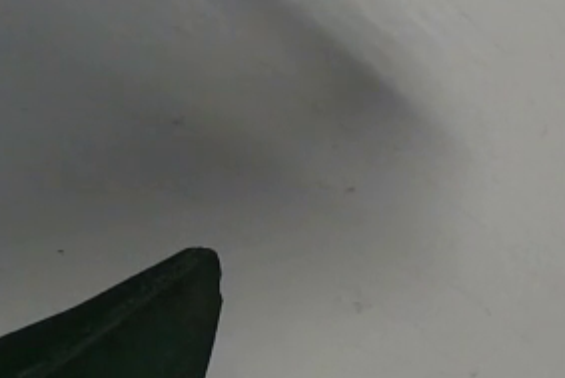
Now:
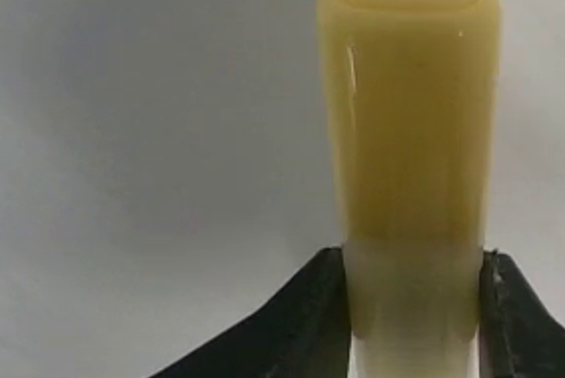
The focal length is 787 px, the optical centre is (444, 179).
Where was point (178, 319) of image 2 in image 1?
out of view
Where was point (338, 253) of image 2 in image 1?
on the gripper
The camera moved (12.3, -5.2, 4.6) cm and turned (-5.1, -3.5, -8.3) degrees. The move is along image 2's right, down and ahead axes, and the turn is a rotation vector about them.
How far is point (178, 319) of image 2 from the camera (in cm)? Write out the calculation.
Same point in image 1: out of view, so can't triangulate
Depth by eye: about 18.6 cm
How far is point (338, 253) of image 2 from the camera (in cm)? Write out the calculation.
Same point in image 1: it moves with the camera, so can't triangulate
Depth by eye: about 14.1 cm
